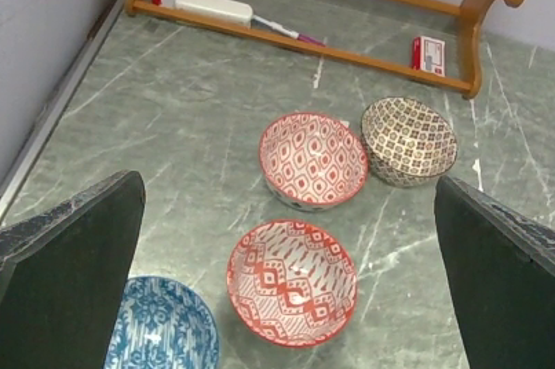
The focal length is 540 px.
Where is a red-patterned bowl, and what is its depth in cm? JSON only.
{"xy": [291, 278], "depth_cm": 52.9}
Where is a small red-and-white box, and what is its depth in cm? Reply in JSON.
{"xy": [426, 48], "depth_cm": 77.5}
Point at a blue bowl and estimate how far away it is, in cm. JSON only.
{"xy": [163, 355], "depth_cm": 46.2}
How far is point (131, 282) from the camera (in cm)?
44.9
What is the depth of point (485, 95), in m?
0.777
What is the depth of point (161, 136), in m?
0.615
